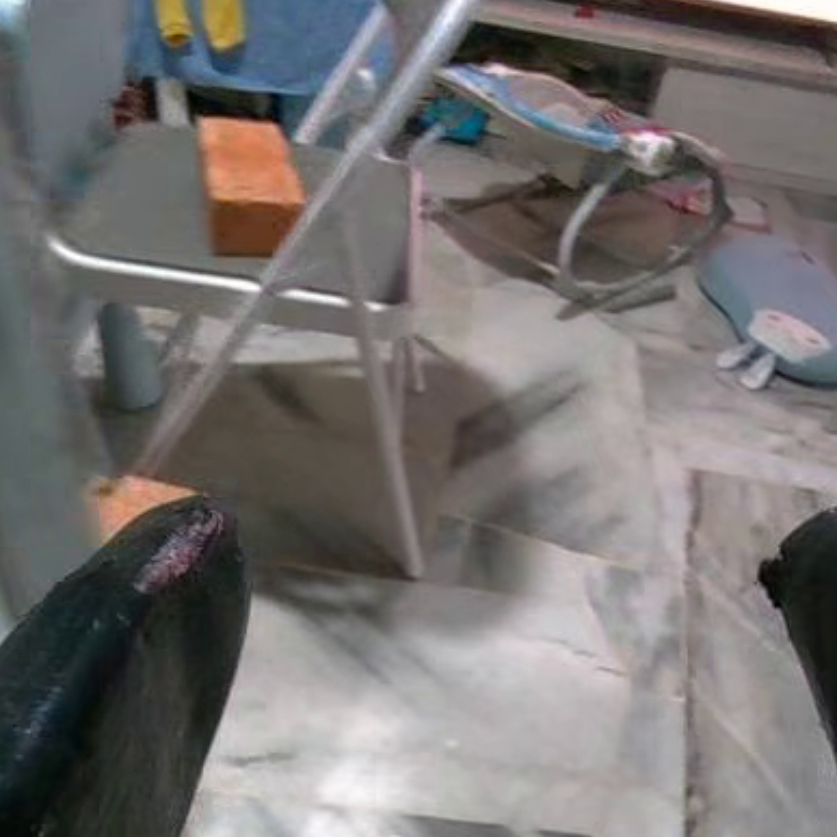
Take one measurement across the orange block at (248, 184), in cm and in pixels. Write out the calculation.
True span ~ 10.0 cm
Edge pixels: (203, 190), (299, 179)
Span in pixels = sqrt((299 - 203)**2 + (190 - 179)**2) = 97 px
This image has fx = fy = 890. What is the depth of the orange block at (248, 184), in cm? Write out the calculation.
Distance from the camera = focal length * true span / span in pixels = 890 * 10.0 / 97 = 91.8 cm
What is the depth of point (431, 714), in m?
0.996
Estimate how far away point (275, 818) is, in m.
0.888
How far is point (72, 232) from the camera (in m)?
0.871
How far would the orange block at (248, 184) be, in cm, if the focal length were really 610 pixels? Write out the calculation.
Distance from the camera = focal length * true span / span in pixels = 610 * 10.0 / 97 = 62.9 cm
